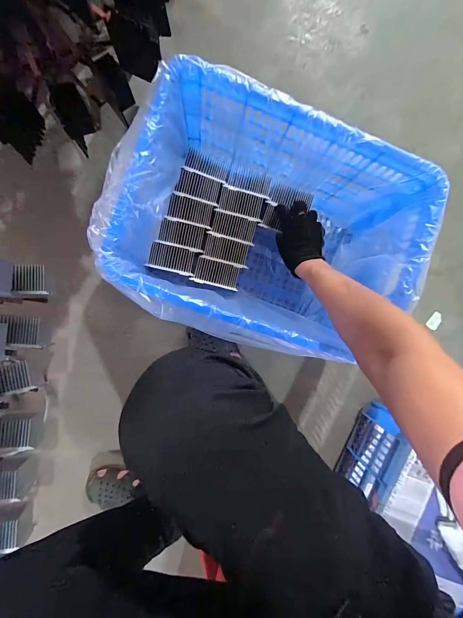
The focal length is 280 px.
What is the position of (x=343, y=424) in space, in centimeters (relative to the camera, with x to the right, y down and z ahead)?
(29.7, 30.4, 74.6)

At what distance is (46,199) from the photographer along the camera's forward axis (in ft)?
2.122

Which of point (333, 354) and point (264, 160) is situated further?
point (264, 160)

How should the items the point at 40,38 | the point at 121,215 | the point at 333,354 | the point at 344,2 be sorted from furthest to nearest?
the point at 344,2 > the point at 40,38 > the point at 333,354 > the point at 121,215

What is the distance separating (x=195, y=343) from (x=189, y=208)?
30.5cm

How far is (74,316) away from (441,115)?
1.010m

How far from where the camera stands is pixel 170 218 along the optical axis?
0.597 meters

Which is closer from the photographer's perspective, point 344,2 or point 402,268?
point 402,268

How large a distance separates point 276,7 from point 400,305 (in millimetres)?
775

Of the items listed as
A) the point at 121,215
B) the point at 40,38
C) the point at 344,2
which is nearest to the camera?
the point at 121,215

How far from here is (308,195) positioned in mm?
630

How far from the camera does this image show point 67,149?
24.91 inches

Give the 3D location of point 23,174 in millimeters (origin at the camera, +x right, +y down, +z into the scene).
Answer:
(-457, -295, 619)

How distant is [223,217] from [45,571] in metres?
0.598

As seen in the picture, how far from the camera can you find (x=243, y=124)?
0.498 metres

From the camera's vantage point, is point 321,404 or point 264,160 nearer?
point 264,160

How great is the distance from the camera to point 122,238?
43.0cm

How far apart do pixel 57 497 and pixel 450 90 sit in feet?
4.379

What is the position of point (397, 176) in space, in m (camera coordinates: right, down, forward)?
(0.291, -0.233, 0.497)

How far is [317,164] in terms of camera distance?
1.742ft

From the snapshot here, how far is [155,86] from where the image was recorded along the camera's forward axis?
405mm

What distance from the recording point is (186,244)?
610 mm

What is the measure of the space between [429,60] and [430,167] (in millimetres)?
466
